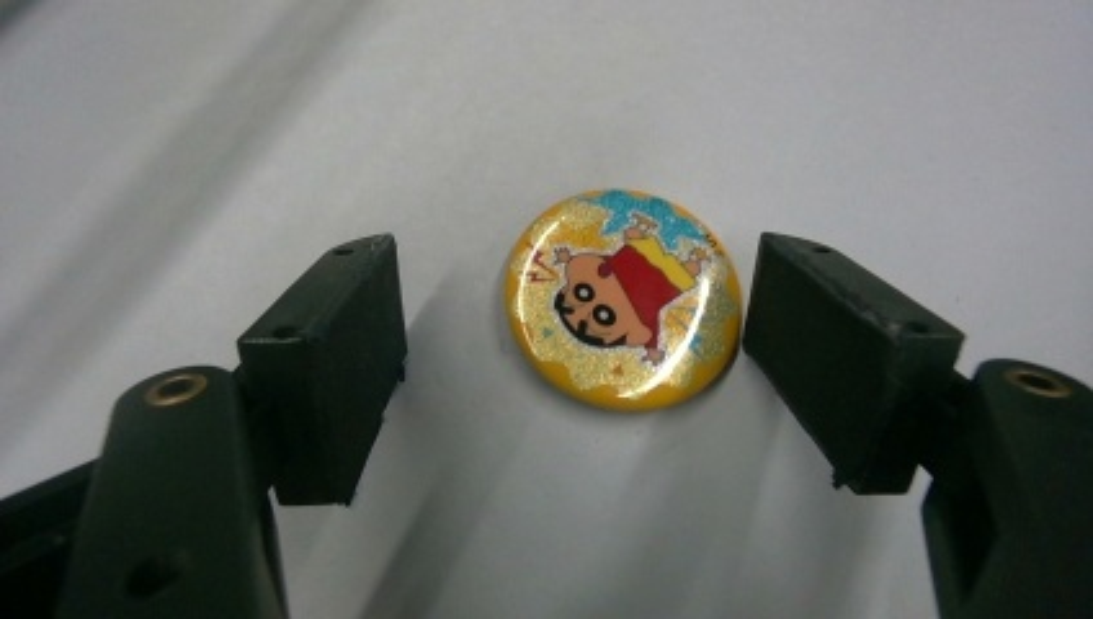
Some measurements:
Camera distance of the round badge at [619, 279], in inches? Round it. 4 inches
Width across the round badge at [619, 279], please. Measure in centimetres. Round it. 4 centimetres
